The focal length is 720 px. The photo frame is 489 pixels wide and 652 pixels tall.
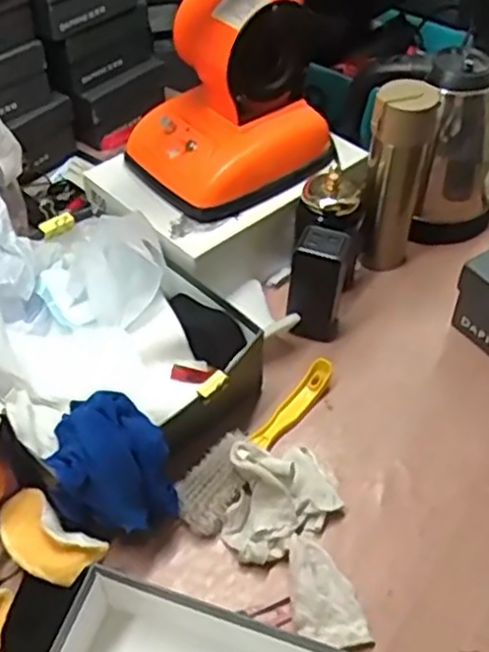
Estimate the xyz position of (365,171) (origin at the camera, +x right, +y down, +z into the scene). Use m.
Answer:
(0.148, -0.189, 0.884)

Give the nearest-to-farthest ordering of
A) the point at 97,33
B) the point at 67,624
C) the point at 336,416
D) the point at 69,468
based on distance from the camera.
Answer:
1. the point at 67,624
2. the point at 69,468
3. the point at 336,416
4. the point at 97,33

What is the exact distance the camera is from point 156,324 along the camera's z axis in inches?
31.22

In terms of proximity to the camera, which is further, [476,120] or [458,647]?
[476,120]

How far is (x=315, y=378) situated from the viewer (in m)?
0.800

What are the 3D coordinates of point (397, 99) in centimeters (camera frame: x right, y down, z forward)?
(16.2, -23.9, 76.4)

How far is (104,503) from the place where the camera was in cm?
62.2

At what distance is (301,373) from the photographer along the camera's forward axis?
816mm

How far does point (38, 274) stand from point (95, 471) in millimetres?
300

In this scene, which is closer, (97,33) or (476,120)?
(476,120)

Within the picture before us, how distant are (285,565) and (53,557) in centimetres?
20.8

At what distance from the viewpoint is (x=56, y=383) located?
766mm

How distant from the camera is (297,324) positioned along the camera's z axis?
0.830 meters

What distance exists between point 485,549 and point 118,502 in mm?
342

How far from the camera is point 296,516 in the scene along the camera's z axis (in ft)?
2.248

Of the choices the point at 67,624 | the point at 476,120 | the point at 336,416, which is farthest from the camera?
the point at 476,120

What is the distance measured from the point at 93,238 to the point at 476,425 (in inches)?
18.35

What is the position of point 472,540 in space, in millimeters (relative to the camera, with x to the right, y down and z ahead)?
(213, 200, 691)

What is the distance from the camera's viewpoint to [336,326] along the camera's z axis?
83.8cm

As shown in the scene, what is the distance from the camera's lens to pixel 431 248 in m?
0.946

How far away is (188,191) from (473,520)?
0.474 metres

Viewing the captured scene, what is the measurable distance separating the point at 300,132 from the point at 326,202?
0.467 ft
